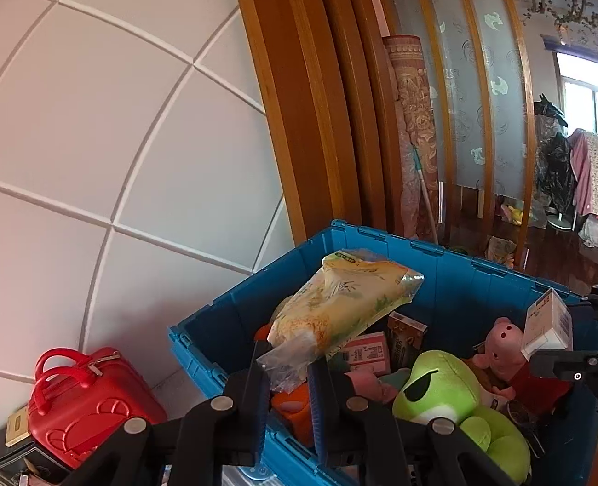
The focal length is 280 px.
1. So how far away from us is point (244, 300) in this picture? I need it in inches. Roughly is fine. Tell me briefly.
That's 19 inches.
2. Tell me how much more distant point (406, 130) is than point (295, 185). I need it in inches. Roughly is fine. Tell me briefly.
by 12 inches
3. Could you check if point (164, 279) is closer to the camera than 10 inches? Write 1 for yes and 0 for no.
0
